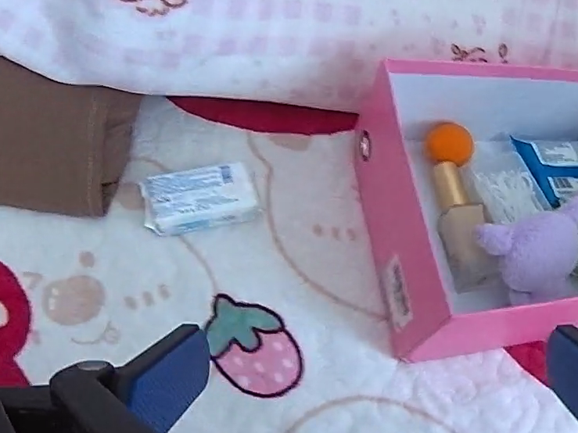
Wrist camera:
**Question:** An arrow drawn on the photo from the blue packet at (570, 166) to the small white tissue pack at (200, 195) points which way horizontally, left or right?
**Answer:** Left

**Question:** Would a gripper entering from the left border of the photo reach the orange-tipped brush at (449, 144) sooner than one entering from the right border?
**Answer:** No

**Question:** If you removed whichever of the orange-tipped brush at (449, 144) or the blue packet at (570, 166) is further right in the image, which would remain?
**Answer:** The orange-tipped brush

